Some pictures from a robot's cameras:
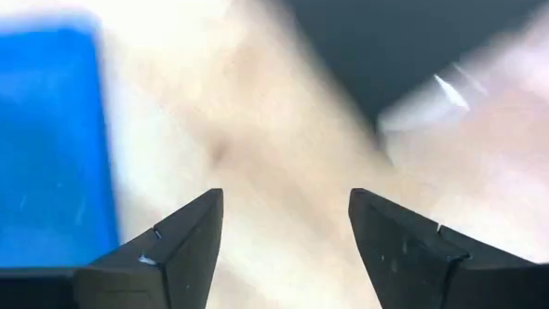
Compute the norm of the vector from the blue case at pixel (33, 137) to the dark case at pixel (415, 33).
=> 196 millimeters.
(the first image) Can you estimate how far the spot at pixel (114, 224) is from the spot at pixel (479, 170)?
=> 180 millimeters.
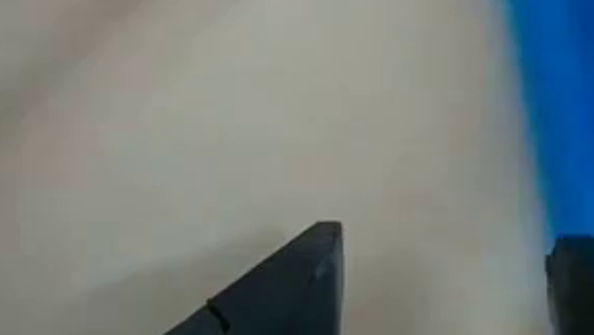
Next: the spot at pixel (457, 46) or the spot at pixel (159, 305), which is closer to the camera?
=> The spot at pixel (159, 305).
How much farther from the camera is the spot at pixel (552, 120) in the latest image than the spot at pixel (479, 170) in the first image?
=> 46 millimeters.
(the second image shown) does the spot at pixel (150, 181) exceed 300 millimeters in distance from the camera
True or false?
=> False.
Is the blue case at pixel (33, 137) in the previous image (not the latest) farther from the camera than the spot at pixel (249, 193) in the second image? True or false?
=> True.
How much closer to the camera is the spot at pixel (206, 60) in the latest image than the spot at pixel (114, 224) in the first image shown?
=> 27 millimeters.
